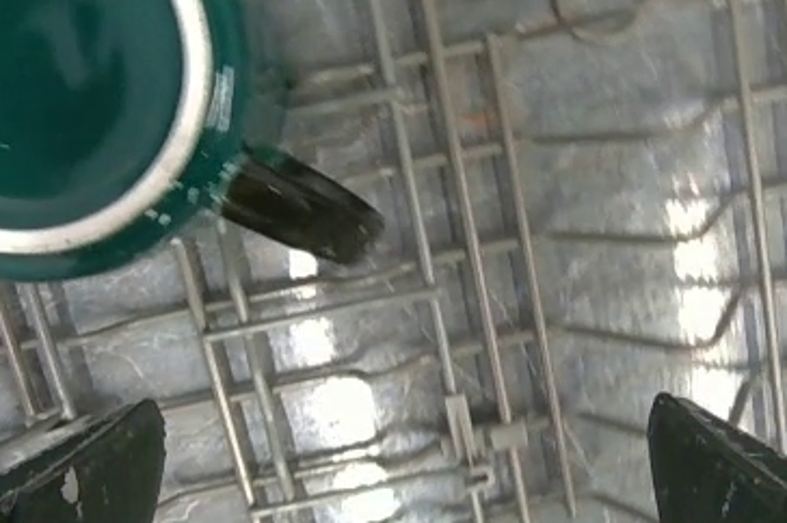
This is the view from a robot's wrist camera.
Which side of the frame, left or right, holds the dark green mug? -> left
Which half of the picture would contain the part of the dish rack at pixel 708,89, left or right, after a flip that keeps the left and right edges where they are? -> right
Is the dark green mug more or less of a hazard to an arm working on the right side of the view than to one on the left? -> less
